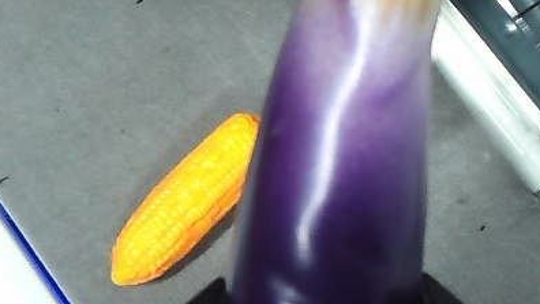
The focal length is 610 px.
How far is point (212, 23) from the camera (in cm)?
46.2
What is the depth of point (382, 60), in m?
0.100
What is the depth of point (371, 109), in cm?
9.8
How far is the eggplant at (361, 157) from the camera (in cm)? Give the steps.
Actual span ≈ 2.9 cm
Opposite edges: (255, 151), (425, 162)
Span in the image = √((425 − 255)² + (162 − 151)²) = 170 px
Depth = focal length × actual span ÷ span in the image = 610 × 2.9 ÷ 170 = 10.4 cm
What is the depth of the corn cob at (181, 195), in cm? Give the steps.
Actual span ≈ 4.6 cm
Opposite edges: (163, 177), (213, 227)
Span in the image = √((213 − 163)² + (227 − 177)²) = 71 px
Depth = focal length × actual span ÷ span in the image = 610 × 4.6 ÷ 71 = 39.5 cm
